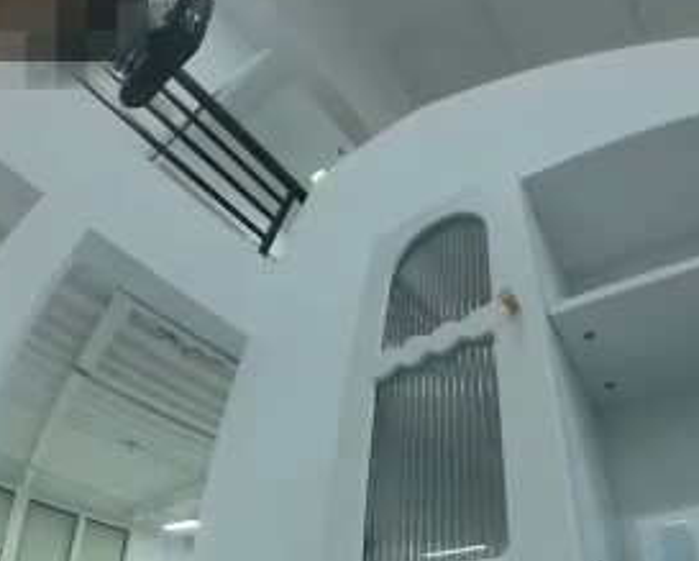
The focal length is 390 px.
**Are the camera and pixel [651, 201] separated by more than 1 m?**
no

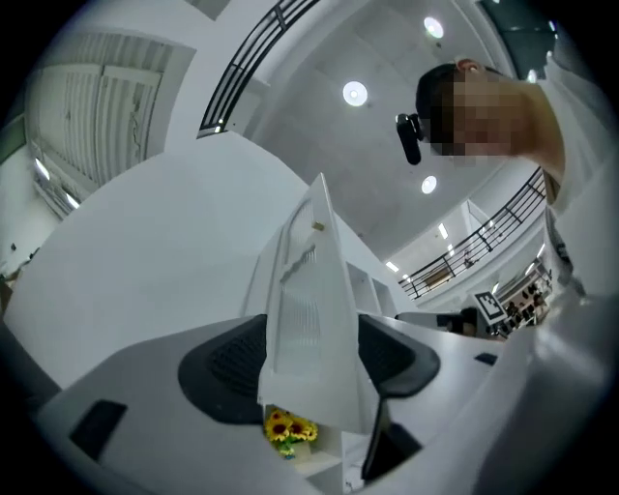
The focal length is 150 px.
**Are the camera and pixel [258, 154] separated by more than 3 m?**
no

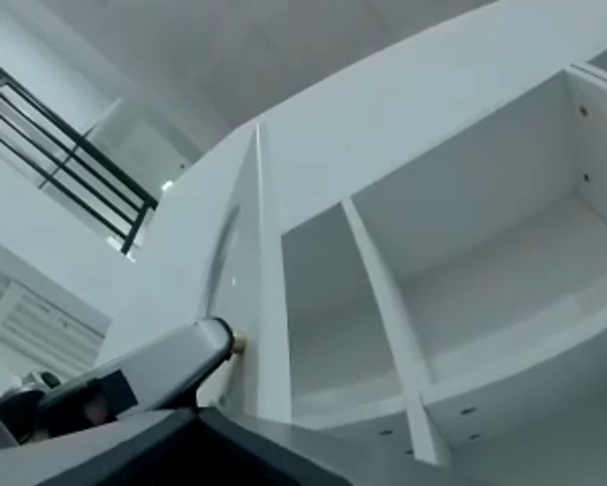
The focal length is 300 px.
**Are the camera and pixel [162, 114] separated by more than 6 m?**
no

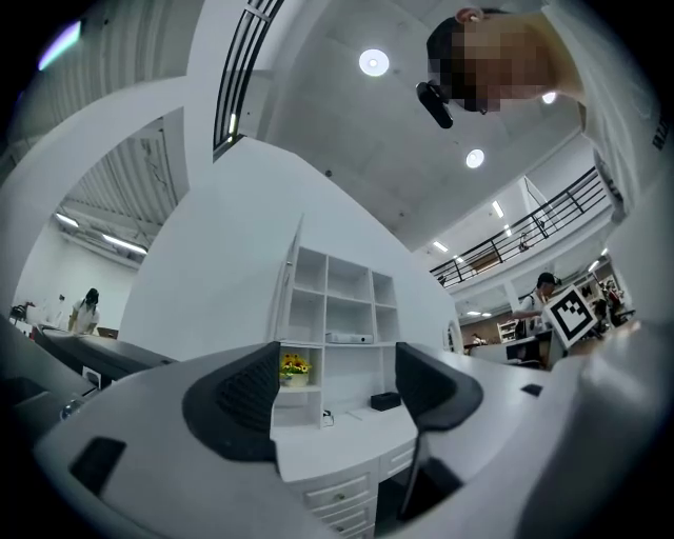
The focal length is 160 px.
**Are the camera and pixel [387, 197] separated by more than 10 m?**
no

